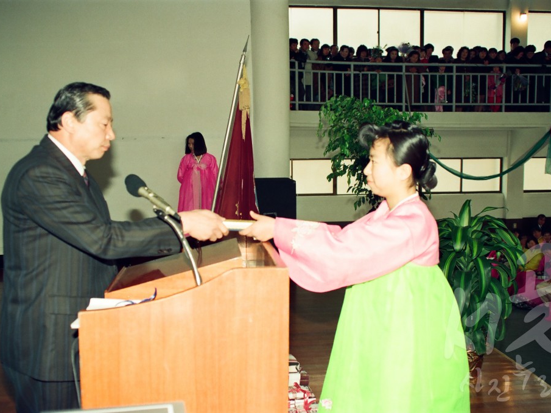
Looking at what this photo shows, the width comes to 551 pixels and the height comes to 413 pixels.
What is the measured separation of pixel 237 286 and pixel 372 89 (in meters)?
7.00

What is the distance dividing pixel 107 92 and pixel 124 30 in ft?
14.5

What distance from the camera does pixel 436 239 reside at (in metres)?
1.47

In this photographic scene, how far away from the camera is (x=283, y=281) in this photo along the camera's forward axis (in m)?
1.15

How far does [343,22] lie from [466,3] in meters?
2.10

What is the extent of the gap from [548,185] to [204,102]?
6641mm

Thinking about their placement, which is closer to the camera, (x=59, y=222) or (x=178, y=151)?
(x=59, y=222)

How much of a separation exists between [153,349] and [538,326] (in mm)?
4472

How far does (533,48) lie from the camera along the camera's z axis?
26.5 ft

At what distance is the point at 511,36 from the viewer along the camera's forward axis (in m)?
8.91

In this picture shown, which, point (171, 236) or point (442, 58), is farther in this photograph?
point (442, 58)

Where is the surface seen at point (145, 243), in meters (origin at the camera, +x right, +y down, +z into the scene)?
(-0.32, 0.09, 1.31)

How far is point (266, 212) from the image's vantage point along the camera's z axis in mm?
4476

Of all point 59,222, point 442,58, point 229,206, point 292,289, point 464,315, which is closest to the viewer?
point 59,222

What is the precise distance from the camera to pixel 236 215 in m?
2.35

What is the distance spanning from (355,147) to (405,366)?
320cm

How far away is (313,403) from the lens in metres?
2.50

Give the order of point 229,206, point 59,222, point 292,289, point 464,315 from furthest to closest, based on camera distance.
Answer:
point 292,289 → point 464,315 → point 229,206 → point 59,222

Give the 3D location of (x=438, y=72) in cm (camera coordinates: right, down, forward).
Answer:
(244, -202, 806)

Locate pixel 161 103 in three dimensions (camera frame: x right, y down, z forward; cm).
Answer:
(-119, -108, 561)

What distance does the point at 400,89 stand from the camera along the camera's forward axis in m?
7.99

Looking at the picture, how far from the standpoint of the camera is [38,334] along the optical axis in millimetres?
1290

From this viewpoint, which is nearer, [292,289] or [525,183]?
[292,289]
